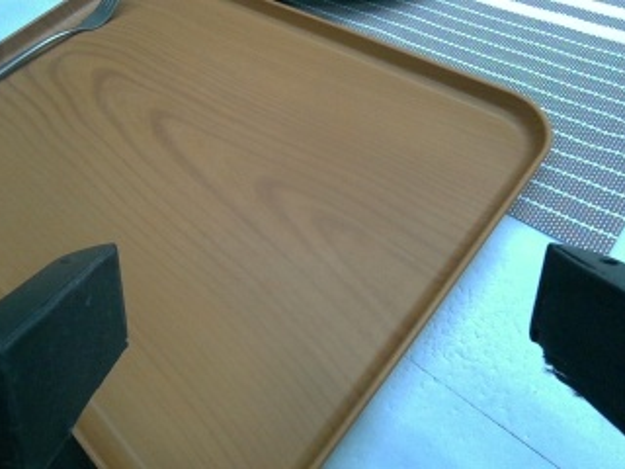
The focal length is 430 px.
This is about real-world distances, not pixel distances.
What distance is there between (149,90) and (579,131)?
265mm

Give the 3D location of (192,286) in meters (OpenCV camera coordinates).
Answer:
(-0.059, 0.026, 0.207)

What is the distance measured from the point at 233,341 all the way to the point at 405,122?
0.155 metres

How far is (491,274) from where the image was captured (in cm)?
20.0

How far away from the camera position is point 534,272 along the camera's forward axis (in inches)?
7.83

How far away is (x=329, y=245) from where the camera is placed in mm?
212

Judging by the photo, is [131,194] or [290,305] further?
[131,194]

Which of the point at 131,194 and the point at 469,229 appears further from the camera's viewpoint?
the point at 131,194

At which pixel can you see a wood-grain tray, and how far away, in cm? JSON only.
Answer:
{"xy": [266, 217], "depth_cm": 22.3}

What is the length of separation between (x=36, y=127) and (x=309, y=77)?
0.190m

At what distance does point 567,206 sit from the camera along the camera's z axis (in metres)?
0.214

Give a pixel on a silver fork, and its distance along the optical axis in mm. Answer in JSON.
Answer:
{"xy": [22, 59], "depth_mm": 322}

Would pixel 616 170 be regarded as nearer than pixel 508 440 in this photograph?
No

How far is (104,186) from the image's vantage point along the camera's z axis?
0.805 ft

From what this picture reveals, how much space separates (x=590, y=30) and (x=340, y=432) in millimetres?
286

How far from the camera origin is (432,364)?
182 mm

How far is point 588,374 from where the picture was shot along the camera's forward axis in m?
0.083

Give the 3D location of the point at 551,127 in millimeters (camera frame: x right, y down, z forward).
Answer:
(126, -56, 231)

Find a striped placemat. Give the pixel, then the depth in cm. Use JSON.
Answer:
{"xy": [618, 118], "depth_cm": 23.9}

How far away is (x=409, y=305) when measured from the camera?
0.630ft
